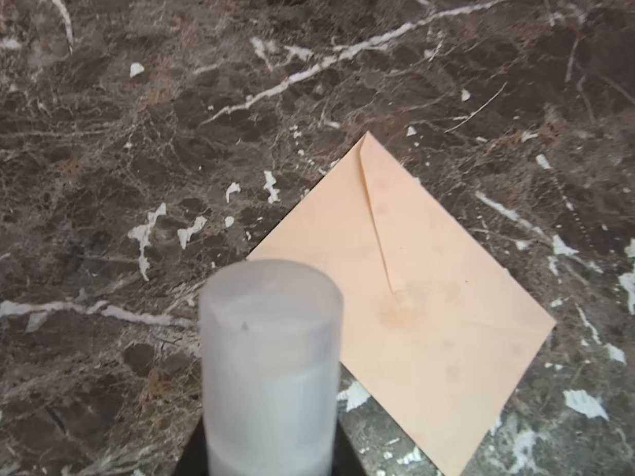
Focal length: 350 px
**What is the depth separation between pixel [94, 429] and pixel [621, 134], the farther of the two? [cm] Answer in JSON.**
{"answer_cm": 11.8}

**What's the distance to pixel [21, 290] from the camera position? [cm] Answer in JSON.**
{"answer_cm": 17.0}

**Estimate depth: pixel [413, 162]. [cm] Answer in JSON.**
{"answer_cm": 24.2}

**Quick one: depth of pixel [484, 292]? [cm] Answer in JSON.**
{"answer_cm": 23.0}

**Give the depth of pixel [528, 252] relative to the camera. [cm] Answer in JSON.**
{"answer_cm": 24.7}

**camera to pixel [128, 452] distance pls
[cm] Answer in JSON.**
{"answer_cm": 16.9}

